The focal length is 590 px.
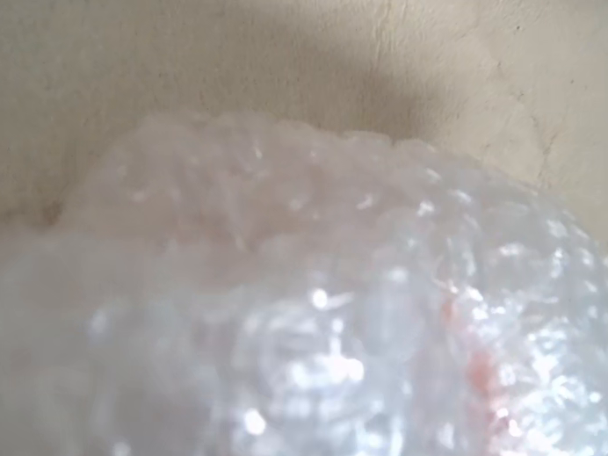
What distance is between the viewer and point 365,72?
146 millimetres

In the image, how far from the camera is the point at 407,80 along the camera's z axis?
15.5cm

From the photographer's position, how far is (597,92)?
211 millimetres

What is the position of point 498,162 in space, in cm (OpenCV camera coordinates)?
(6.3, -2.0, 18.4)

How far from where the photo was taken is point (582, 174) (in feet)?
0.710

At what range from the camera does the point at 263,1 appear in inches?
4.96

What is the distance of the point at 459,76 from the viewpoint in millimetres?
167

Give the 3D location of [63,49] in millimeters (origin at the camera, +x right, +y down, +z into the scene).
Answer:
(-43, -30, 106)

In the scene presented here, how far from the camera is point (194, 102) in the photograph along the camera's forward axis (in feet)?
0.398

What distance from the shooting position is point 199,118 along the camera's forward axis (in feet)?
0.394

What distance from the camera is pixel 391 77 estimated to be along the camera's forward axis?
0.151m
